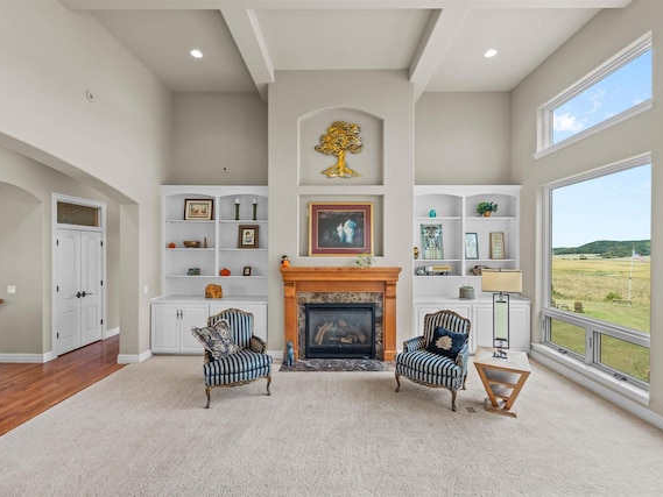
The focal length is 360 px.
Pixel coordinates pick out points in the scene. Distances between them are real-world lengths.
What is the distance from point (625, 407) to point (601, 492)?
170cm

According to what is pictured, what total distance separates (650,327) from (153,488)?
14.9 ft

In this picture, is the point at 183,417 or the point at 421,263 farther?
the point at 421,263

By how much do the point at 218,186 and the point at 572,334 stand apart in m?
5.59

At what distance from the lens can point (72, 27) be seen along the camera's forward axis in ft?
12.8

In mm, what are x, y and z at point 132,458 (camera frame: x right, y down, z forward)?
(-1578, 1663, 2834)

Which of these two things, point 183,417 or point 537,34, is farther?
point 537,34

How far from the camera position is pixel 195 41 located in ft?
15.2

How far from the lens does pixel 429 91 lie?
6.16 m

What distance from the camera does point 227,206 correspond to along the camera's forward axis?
613cm

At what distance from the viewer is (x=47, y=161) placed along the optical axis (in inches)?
147

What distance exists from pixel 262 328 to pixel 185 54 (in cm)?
407

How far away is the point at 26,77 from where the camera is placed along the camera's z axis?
326 centimetres

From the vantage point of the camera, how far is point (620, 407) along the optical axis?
3.69 meters

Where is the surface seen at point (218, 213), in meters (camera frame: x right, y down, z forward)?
(-1.84, -0.57, 5.83)

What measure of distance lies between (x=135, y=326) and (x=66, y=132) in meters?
2.79

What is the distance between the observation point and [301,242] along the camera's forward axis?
5483 millimetres

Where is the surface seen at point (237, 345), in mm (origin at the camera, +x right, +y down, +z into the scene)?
(-1145, 1176, 4338)

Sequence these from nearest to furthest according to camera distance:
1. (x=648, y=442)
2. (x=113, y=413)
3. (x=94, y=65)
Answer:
(x=648, y=442) → (x=113, y=413) → (x=94, y=65)

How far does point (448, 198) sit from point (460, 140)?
3.44 ft

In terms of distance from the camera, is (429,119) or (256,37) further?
(429,119)

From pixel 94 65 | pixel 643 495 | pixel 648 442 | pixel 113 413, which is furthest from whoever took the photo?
pixel 94 65

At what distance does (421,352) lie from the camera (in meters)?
4.17
